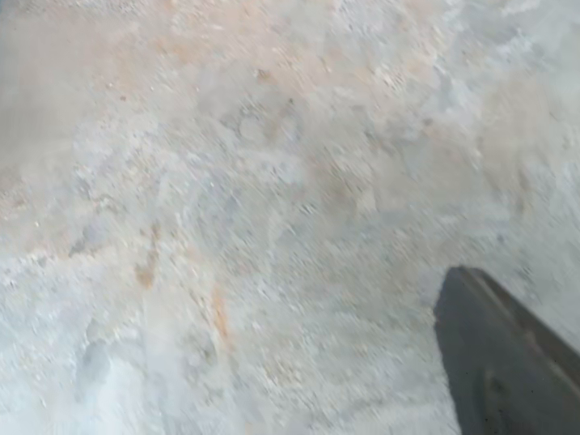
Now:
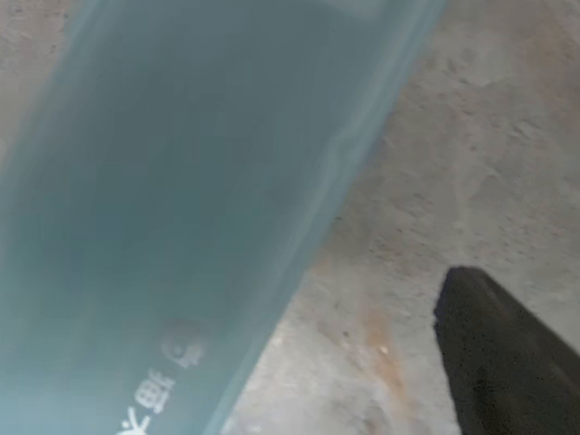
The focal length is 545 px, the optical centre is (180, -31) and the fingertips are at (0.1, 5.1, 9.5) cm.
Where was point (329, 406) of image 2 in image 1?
[187, 336]
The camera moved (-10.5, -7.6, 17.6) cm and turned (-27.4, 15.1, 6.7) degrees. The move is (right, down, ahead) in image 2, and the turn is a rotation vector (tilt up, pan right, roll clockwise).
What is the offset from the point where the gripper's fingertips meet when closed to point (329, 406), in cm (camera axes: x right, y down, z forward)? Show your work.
Match in image 1: (187, 336)
Lens distortion: small
Without the rotation = (187, 336) rotated by (27.4, -15.1, -6.7) degrees = (72, 40)
Shift in y = 40 − 406 = -366 px
Pixels from centre = 40 − (-31) = 71 px
Depth = (focal length × move down − pixels from centre × move ahead) / shift = (545 × (-7.6) − 71 × 17.6) / (-366) = (-4142 − 1249.6) / (-366) = -5391.6 / (-366) = 14.7 cm
Right of the camera ≈ 4.0 cm
Down from the camera ≈ 11.0 cm
From the fingertips = (right, down, depth) − fingertips = (4.0, 11.0, 14.7) − (0.1, 5.1, 9.5) = (3.9, 5.9, 5.2) cm
Between the fingers? no
